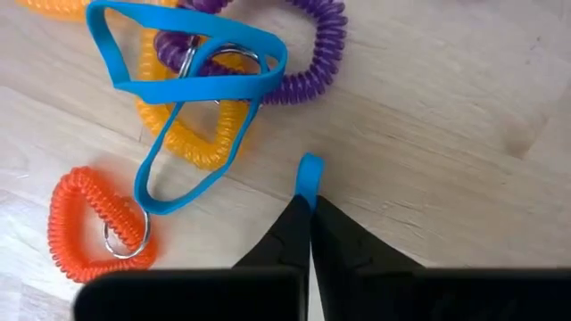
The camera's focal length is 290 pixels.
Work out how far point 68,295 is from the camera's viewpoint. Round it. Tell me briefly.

Roughly 13 cm from the viewpoint.

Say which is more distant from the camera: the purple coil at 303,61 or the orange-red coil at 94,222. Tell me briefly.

Looks like the orange-red coil.

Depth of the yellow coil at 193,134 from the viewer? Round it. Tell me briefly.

About 10 cm from the camera.

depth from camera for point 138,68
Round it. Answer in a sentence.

That's 10 cm.

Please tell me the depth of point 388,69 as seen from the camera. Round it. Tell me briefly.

About 9 cm.

